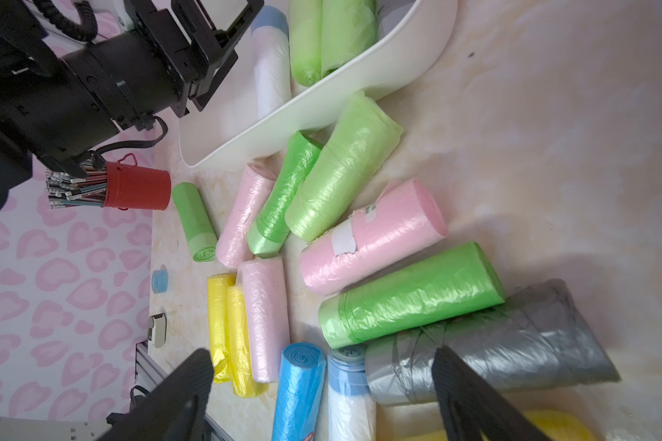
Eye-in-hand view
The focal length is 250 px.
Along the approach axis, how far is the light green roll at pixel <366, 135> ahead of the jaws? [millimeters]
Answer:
~149 mm
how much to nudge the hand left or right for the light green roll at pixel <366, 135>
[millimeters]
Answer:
Right by 38 mm
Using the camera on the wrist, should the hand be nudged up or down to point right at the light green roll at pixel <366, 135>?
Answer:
Up
